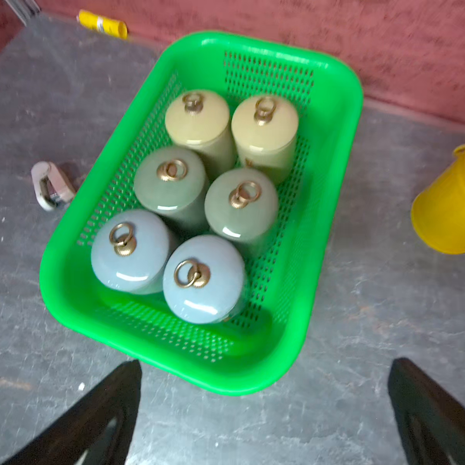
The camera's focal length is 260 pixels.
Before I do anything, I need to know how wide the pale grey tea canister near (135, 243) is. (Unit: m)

0.078 m

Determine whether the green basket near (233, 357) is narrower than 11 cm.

no

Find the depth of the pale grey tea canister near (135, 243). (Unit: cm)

26.4 cm

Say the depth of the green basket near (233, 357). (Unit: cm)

25.7 cm

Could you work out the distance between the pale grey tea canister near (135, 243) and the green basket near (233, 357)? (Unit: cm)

14.5 cm

